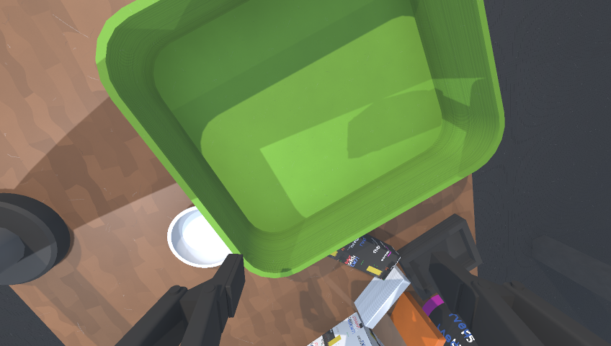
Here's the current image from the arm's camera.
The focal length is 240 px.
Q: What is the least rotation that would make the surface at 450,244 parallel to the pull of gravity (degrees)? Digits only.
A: 90
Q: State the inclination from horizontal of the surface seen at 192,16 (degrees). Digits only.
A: 90
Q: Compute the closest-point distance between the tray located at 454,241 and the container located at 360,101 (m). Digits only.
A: 0.107
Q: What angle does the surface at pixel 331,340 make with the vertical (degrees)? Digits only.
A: 0
